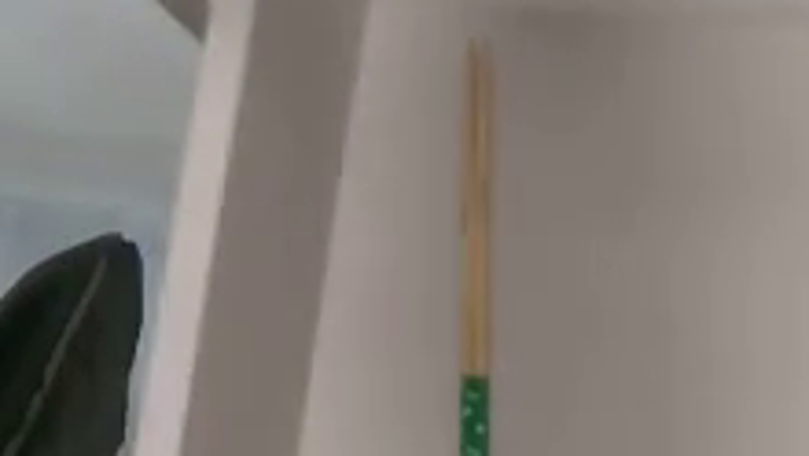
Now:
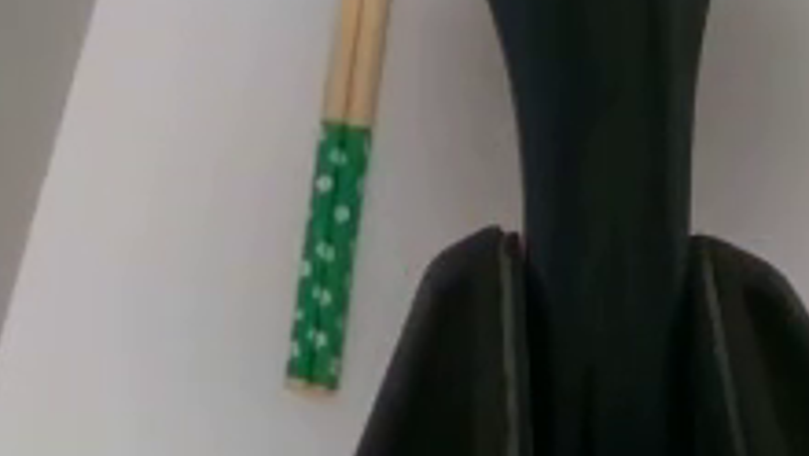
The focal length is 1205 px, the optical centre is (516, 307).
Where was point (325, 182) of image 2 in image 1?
[467, 410]
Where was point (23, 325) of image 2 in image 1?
out of view
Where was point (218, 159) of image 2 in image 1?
[401, 405]
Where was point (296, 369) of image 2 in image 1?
out of view
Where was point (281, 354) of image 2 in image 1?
out of view
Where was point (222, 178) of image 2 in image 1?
[404, 415]
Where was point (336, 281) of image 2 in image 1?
out of view
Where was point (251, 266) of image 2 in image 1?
out of view
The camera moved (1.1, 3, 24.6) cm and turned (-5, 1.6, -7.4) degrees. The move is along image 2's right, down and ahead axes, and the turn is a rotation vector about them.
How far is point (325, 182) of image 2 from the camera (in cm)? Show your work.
In image 1: (467, 410)
Lens distortion: small
With the camera's turn undone = (467, 410) rotated by (5, -1.6, 7.4) degrees = (427, 296)
Parallax in y = 296 − 182 = 114 px
Pixels from centre = 296 − 307 = -11 px
Depth = (focal length × move down − pixels from centre × move ahead) ÷ parallax = (1205 × 3 − (-11) × 24.6) ÷ 114 = (3615 − (-270.6)) ÷ 114 = 3885.6 ÷ 114 = 34.1 cm
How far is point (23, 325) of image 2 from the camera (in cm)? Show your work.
In image 1: out of view, so can't triangulate
Depth by eye ≈ 34.3 cm
